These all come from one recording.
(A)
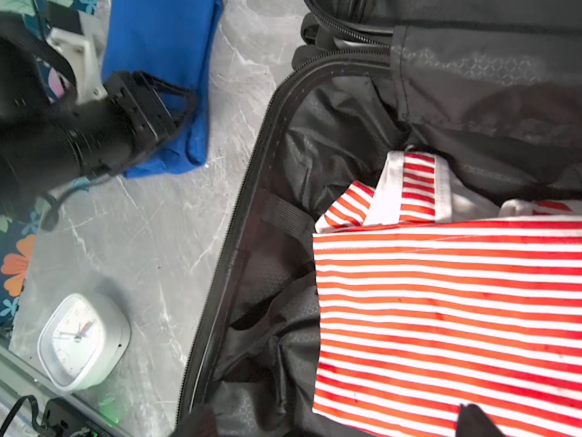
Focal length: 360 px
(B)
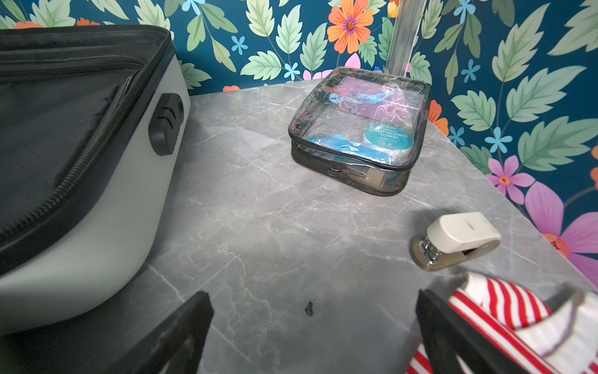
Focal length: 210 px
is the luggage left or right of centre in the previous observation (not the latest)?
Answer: Right
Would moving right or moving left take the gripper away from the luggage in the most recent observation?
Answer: Right
